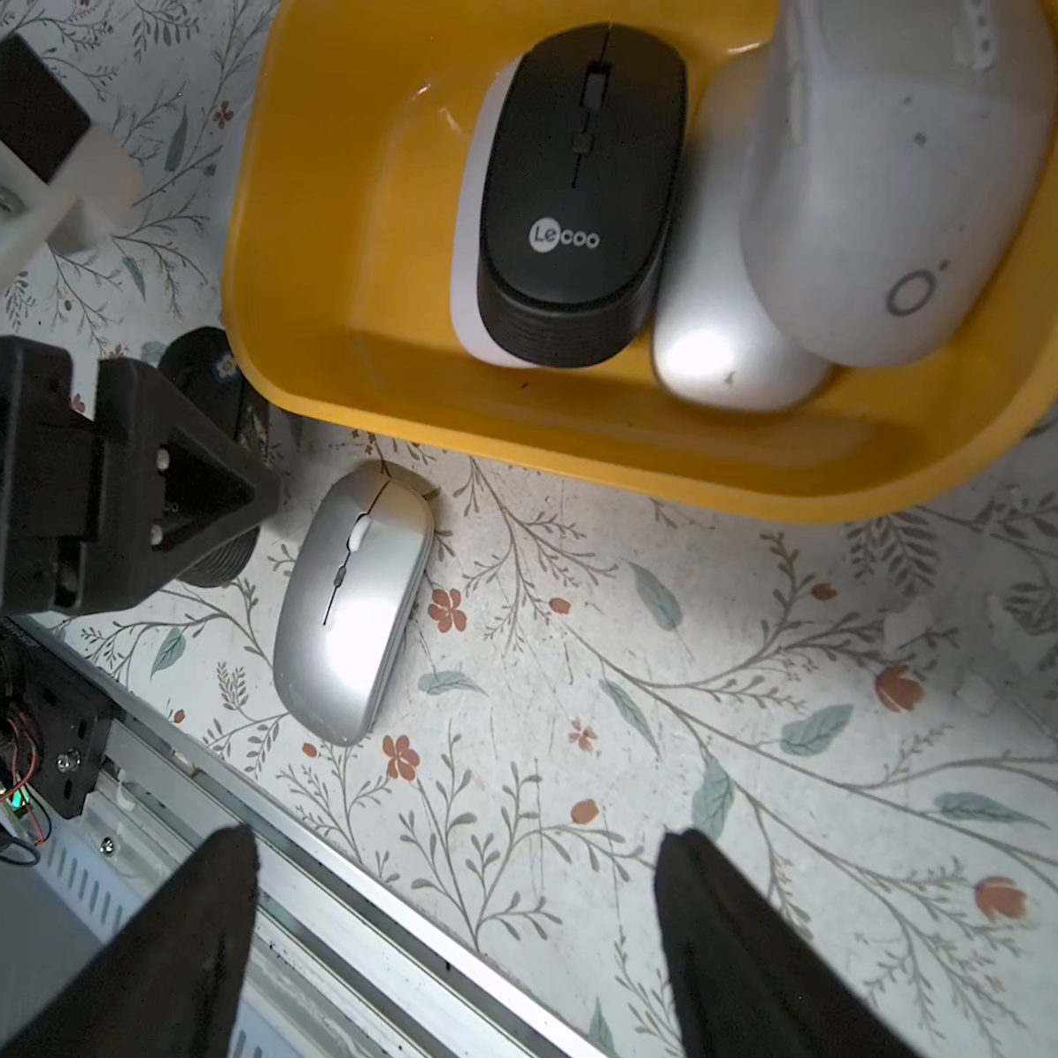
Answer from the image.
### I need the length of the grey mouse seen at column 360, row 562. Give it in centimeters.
10.9 cm

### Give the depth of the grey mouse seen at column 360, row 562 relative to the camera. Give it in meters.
0.246 m

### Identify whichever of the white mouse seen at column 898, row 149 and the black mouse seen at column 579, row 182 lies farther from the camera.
the black mouse

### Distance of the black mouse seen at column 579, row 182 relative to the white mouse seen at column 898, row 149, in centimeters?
8.1 cm

